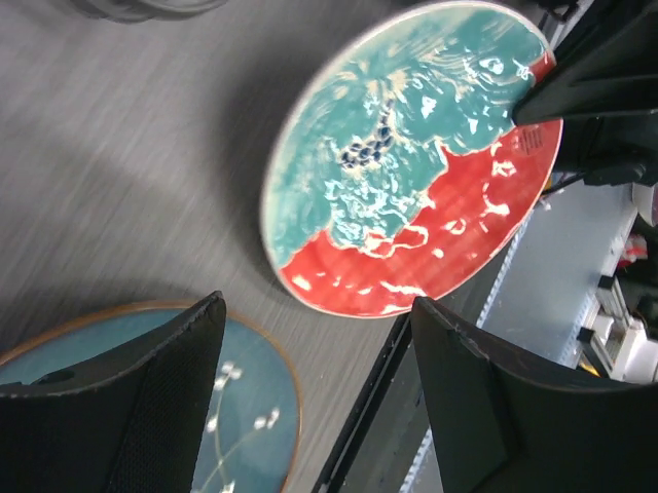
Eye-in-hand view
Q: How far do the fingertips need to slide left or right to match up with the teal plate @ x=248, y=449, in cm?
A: 5.3 cm to the left.
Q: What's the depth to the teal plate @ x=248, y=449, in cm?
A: About 27.7 cm.
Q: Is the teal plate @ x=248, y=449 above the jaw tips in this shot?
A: No.
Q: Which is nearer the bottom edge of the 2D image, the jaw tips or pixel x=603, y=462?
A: Pixel x=603, y=462.
